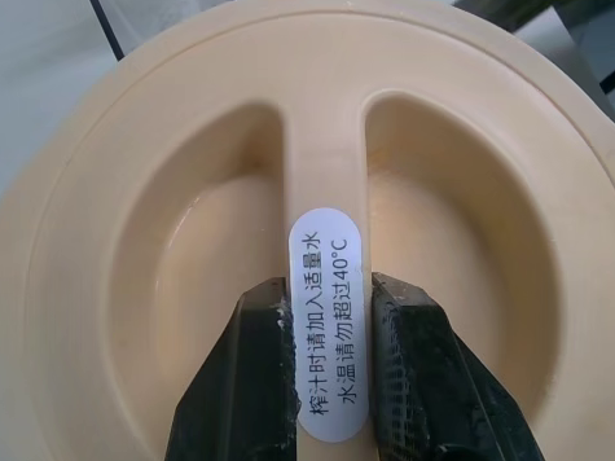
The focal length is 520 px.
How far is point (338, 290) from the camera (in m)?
0.090
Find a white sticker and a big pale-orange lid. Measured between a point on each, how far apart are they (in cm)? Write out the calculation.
White sticker: pixel (326, 323), depth ≈ 8.9 cm
Big pale-orange lid: pixel (303, 197), depth ≈ 9.6 cm
Offset in the image plane ≈ 2.3 cm
Depth offset = 9.6 - 8.9 = 0.7 cm
Total distance = √(offset in the image plane² + depth offset²) = √(2.3² + 0.7²) = 2.4 cm
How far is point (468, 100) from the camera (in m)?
0.106
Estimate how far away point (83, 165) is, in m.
0.105
